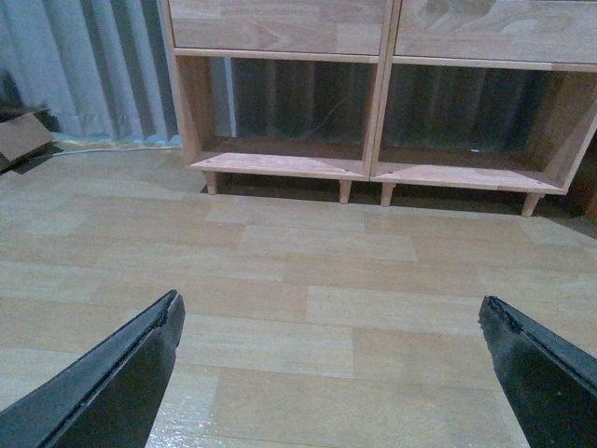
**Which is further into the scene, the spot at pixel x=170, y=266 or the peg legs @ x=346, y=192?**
I think the peg legs @ x=346, y=192.

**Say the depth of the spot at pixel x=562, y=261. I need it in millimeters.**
That's 979 millimeters.

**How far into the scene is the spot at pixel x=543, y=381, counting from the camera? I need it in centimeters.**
I'd say 7.8 centimeters.

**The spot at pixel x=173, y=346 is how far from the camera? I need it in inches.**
The spot at pixel x=173, y=346 sits about 3.7 inches away.

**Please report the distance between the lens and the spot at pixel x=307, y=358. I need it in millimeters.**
I'd say 710 millimeters.

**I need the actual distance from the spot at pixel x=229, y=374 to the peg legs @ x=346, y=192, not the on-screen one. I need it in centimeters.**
~72.1 centimeters

